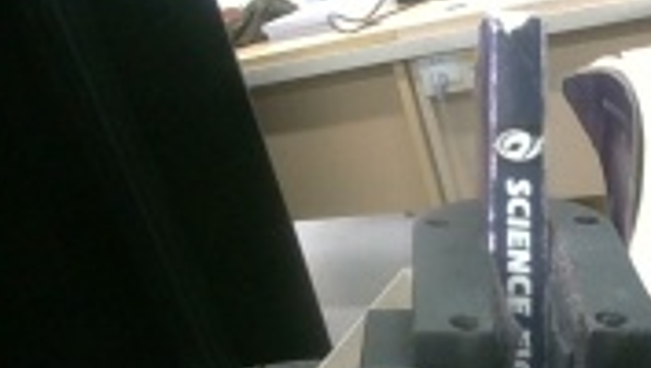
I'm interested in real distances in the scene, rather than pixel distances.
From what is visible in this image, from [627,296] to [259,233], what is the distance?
55.86 inches

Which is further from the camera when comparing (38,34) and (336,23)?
(336,23)

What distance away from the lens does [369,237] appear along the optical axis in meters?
2.57

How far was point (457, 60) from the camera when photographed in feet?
5.18

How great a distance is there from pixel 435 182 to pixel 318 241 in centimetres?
101.6

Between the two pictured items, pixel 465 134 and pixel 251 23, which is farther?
pixel 251 23

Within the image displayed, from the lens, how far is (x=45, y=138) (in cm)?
152.7

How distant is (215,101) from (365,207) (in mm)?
562

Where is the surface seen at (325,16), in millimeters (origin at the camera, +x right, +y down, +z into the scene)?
(7, -372, 1817)

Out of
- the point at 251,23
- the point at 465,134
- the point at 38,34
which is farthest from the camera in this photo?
the point at 251,23

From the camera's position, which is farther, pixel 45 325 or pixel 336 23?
pixel 336 23

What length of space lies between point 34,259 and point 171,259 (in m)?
0.23

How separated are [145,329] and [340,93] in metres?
0.64

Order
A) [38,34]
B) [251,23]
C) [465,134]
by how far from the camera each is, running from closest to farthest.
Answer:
[38,34] → [465,134] → [251,23]

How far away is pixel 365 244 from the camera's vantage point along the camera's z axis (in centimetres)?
254.5

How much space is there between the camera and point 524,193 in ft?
0.30

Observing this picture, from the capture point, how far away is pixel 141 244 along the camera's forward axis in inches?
61.04

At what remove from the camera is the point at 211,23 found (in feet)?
4.39

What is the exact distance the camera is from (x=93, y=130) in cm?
147.6

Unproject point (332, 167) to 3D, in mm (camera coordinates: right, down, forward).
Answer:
(24, -36, 1838)

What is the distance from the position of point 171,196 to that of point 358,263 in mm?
988

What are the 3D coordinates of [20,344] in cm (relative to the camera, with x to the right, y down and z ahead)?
(-52.3, 28.0, 146.3)

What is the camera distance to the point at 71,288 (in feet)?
5.12
